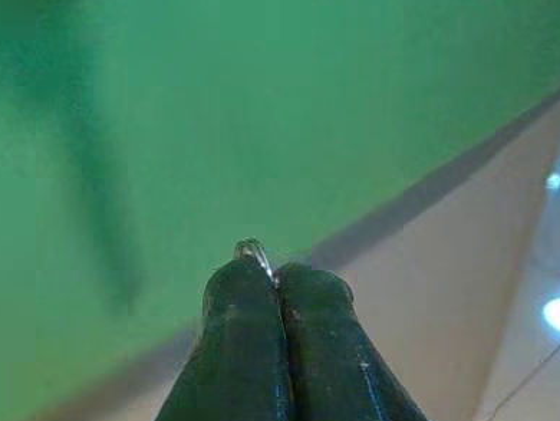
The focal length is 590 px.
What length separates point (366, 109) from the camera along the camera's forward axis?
0.324 m

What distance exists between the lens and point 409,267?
48.8 cm

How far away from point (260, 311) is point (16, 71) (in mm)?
139

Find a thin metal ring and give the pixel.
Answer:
[253,249]

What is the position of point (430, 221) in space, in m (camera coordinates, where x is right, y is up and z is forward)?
(0.117, -0.010, 0.475)

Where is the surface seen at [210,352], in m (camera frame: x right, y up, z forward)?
(-0.008, -0.017, 0.069)

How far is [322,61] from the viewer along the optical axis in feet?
0.917

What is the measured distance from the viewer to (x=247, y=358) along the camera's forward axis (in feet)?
0.219

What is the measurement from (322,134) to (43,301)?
0.523 feet

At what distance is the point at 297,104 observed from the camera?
0.279 m

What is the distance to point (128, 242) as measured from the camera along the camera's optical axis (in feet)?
0.778

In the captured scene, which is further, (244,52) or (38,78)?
(244,52)

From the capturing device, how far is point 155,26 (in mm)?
207

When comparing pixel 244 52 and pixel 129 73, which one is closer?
pixel 129 73

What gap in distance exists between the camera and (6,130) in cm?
18.2

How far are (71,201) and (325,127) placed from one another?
141 millimetres

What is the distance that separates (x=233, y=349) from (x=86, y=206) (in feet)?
0.537

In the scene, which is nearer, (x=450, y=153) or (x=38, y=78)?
(x=38, y=78)
